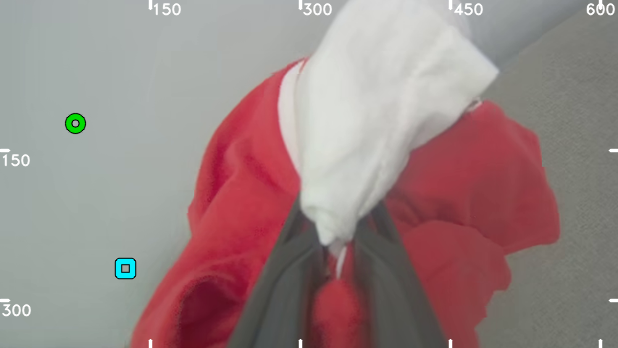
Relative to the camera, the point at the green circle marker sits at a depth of 43.6cm.
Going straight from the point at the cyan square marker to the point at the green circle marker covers 29.5cm.
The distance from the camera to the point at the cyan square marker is 63.2cm.
